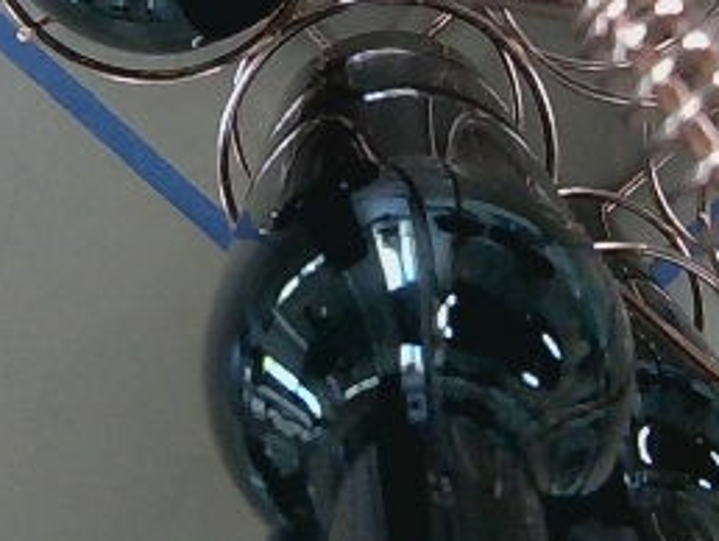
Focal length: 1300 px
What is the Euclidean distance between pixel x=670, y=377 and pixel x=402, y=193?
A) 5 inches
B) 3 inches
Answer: A)
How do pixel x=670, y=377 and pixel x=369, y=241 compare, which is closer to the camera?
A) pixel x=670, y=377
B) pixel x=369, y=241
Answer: B)
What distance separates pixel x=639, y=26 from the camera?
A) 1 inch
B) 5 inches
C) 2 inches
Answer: B)
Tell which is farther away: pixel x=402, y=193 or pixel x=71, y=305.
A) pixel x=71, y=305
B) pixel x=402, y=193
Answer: A)
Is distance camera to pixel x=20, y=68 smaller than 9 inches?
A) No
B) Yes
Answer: A)
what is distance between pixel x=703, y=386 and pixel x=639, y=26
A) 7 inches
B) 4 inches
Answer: A)
